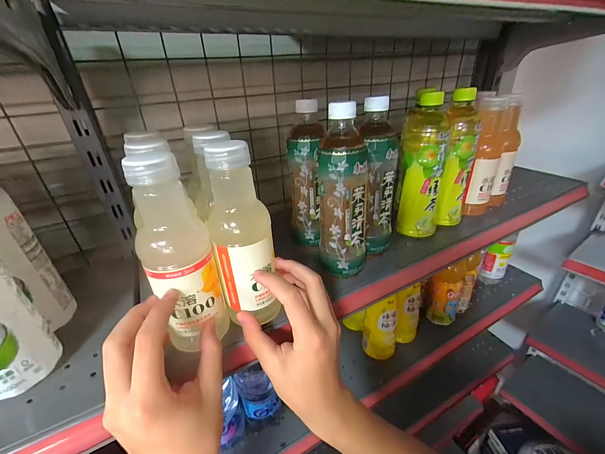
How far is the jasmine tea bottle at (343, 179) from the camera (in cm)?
34.9
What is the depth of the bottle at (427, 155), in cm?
43.2
